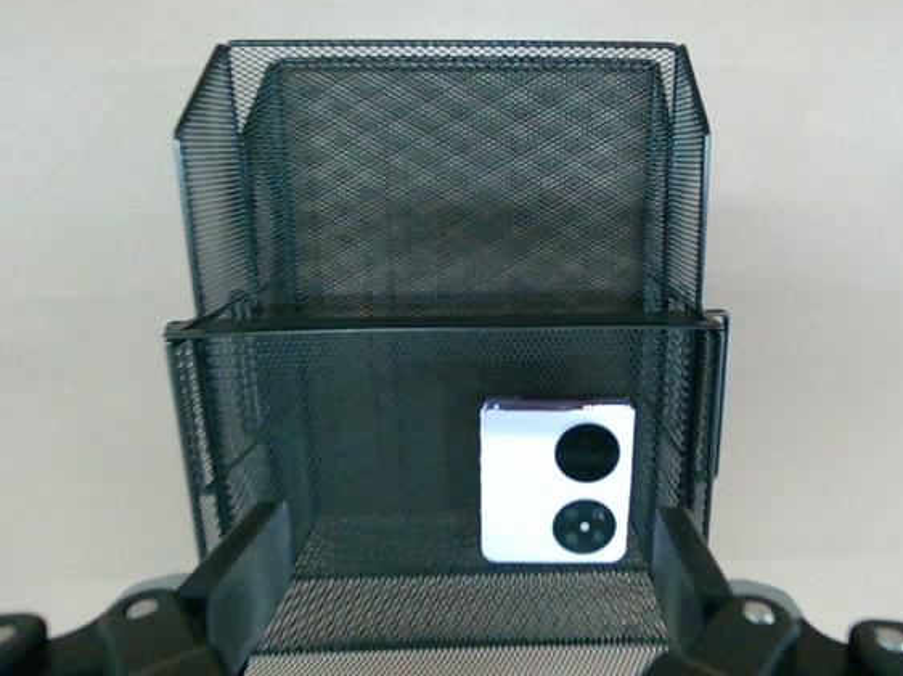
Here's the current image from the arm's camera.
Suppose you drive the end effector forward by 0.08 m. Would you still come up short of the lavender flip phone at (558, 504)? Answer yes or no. yes
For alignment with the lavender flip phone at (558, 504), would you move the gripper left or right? Right, that's it.
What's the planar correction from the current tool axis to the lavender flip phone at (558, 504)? It's 0.032 m to the right and 0.060 m down in the gripper's frame.
